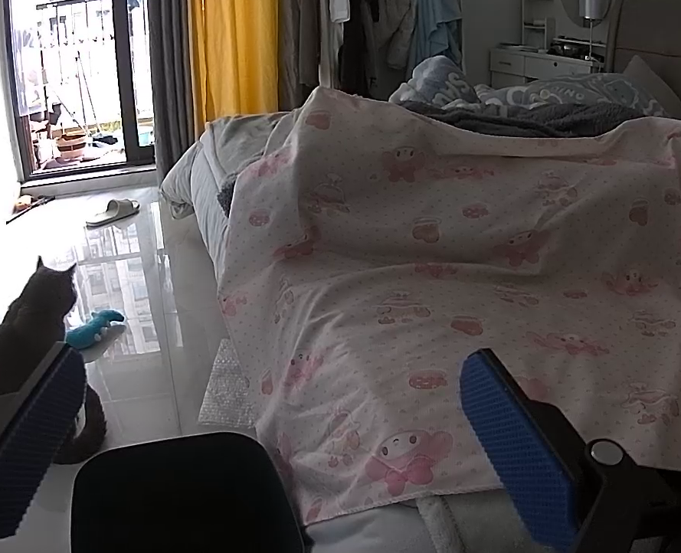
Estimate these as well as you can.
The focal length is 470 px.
(1) Give me the range from the camera to the surface at (253, 448).
Solution: The surface at (253, 448) appears at a camera distance of 50.0 cm.
(2) Guess how far the surface at (270, 510) is from the lens.
Solution: The image puts the surface at (270, 510) at a depth of 49.5 cm.
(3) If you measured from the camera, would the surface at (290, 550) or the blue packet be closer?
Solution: There isn't a blue packet in this view.
